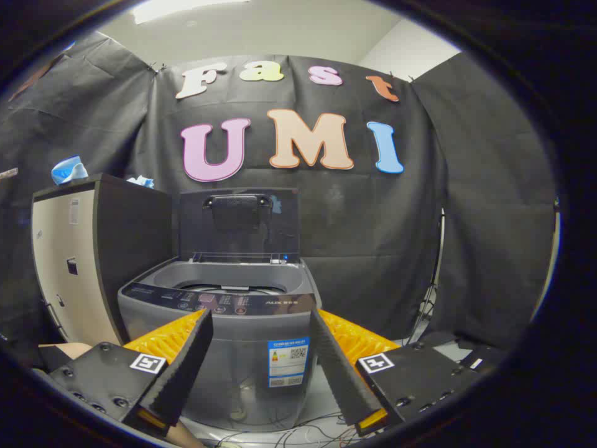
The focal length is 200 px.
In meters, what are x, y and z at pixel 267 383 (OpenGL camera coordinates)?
(-0.036, -0.295, -0.228)

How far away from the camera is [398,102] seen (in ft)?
2.699

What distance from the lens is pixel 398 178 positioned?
0.795 meters

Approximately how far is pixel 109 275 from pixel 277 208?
0.441 metres

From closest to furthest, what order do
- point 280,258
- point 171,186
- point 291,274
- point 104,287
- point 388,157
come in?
1. point 104,287
2. point 291,274
3. point 280,258
4. point 171,186
5. point 388,157

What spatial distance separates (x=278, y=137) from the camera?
70.0cm

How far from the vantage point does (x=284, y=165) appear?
70.6 centimetres

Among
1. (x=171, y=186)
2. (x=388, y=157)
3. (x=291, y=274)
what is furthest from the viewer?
(x=388, y=157)

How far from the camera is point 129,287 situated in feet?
0.839

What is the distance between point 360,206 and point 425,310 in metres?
0.920

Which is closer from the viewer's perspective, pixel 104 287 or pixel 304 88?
pixel 104 287

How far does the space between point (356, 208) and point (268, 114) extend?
54.1 centimetres

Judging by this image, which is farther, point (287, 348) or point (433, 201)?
point (433, 201)

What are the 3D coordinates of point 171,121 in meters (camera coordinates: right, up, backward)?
(-0.553, 0.555, -0.687)

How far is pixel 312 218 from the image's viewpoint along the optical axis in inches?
29.23

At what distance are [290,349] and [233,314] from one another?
104mm

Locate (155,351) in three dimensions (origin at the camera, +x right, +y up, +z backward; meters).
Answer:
(-0.070, -0.076, -0.065)

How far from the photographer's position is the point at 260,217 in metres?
0.537

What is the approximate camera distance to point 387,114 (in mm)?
804

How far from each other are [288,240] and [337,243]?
27.6 centimetres

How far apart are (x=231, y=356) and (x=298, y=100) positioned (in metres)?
0.981

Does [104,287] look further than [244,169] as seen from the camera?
No

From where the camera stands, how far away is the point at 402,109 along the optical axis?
0.823 meters
